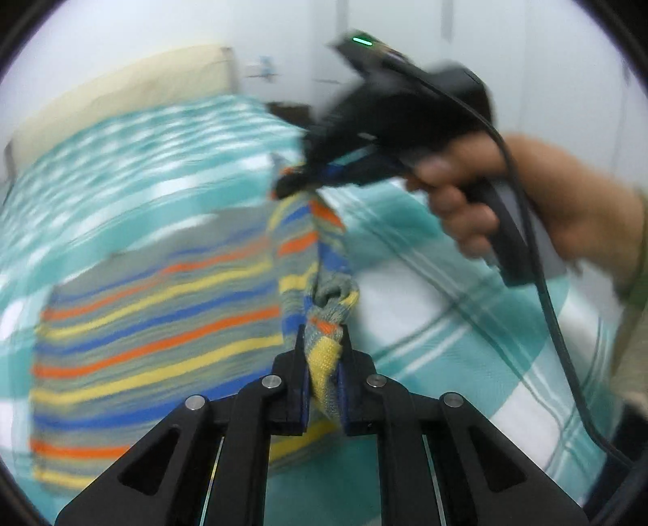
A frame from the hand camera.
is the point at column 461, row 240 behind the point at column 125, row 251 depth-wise No.
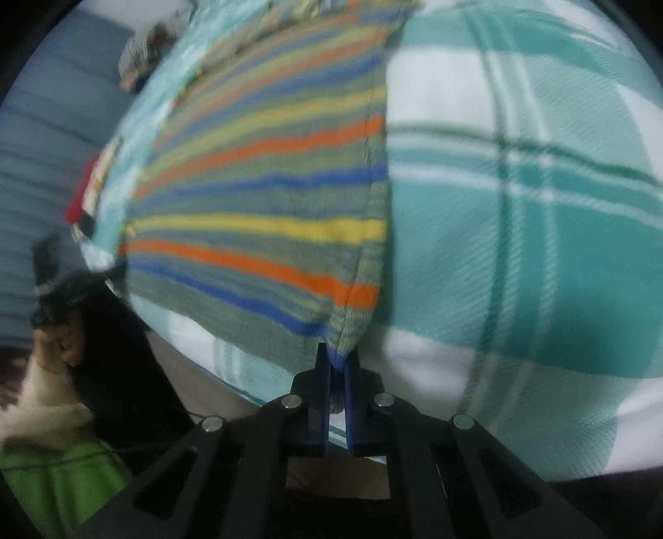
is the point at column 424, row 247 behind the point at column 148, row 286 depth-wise No.
